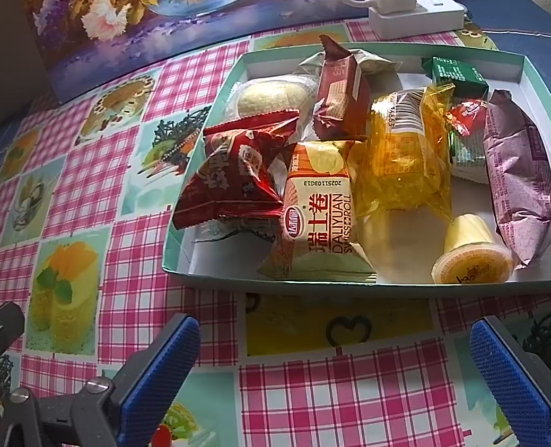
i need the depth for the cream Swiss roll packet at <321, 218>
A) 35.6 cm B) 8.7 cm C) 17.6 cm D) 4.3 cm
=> C
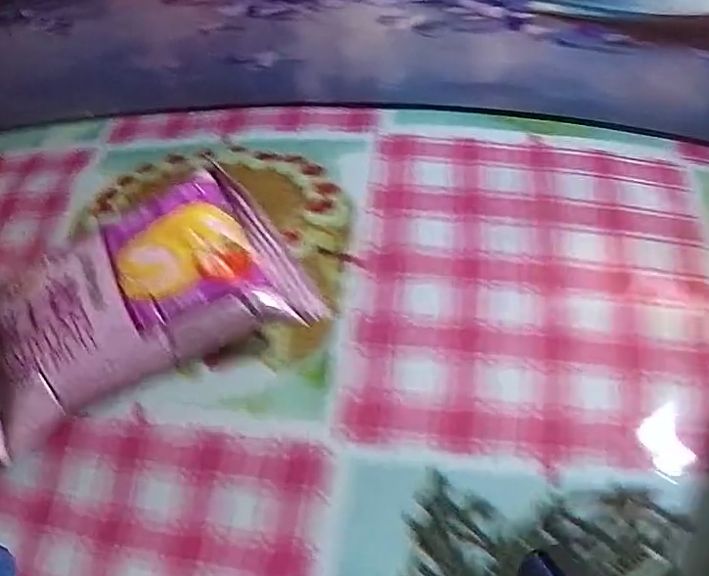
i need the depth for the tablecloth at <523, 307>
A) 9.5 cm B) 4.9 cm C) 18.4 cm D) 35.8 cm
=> C
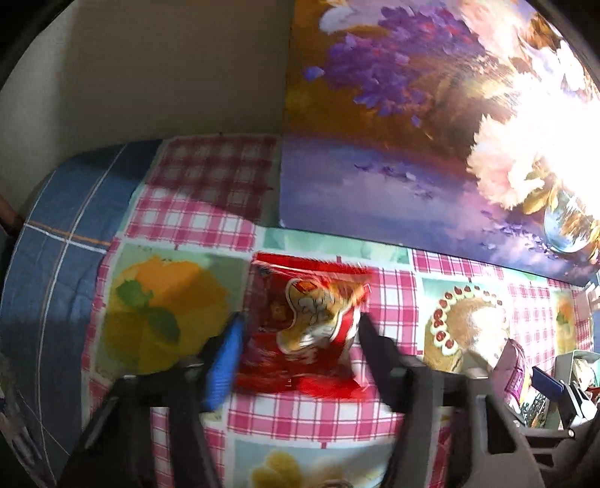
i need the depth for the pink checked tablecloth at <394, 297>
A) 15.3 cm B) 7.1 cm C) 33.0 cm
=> A
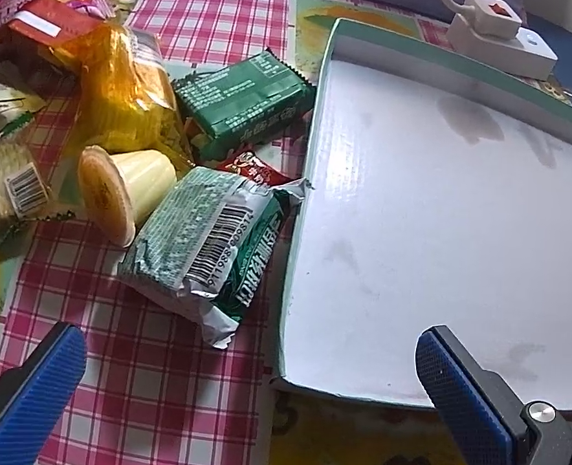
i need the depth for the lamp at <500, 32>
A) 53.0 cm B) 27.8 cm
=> B
